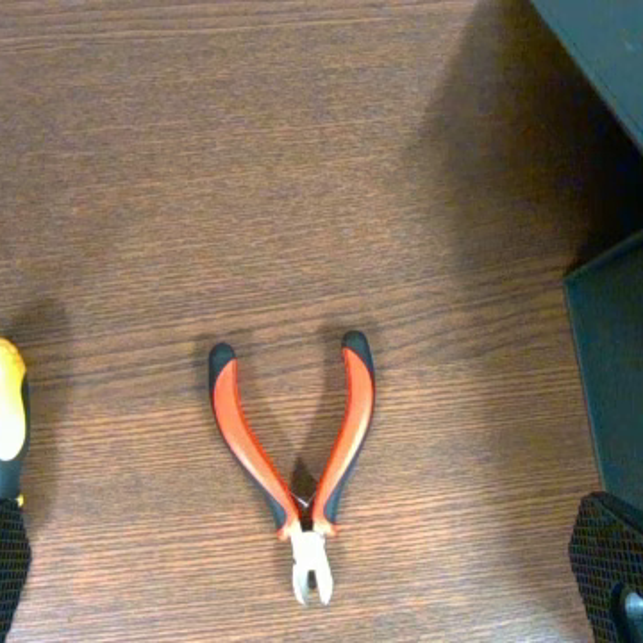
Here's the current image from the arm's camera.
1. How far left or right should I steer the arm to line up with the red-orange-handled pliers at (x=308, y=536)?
Right 0.1 inches
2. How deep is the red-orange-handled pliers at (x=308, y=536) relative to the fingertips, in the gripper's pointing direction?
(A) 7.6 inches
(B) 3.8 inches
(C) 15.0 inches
(B) 3.8 inches
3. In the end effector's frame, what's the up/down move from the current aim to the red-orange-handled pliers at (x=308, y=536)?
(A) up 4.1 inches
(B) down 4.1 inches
(B) down 4.1 inches
